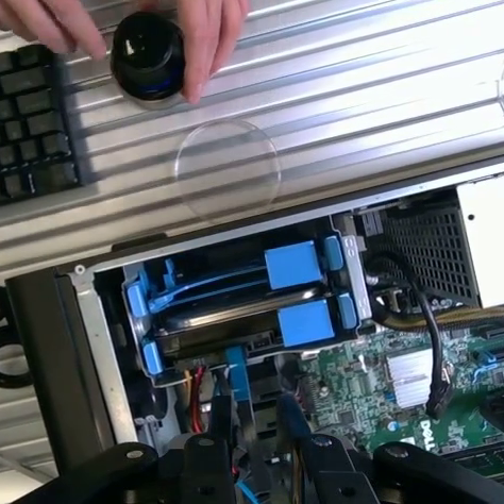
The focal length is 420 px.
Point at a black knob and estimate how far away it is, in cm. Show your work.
Position in the image: (148, 60)
Edges: (112, 56), (183, 56)
Apparent size = 183 - 112 = 71 px
True size ≈ 5.5 cm
Distance = focal length · true size / apparent size = 420 · 5.5 / 71 = 32.5 cm
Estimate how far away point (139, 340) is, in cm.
22.5
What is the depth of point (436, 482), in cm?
8.2
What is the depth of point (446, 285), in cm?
23.5
